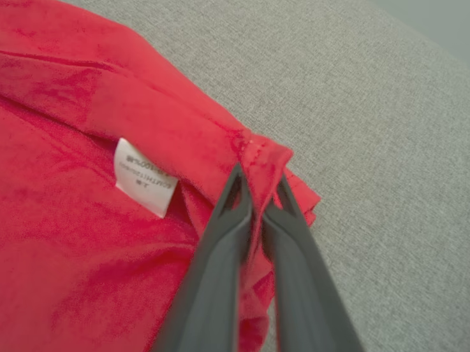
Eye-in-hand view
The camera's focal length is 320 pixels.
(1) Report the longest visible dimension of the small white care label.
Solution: 29 mm
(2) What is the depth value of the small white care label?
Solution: 131 mm
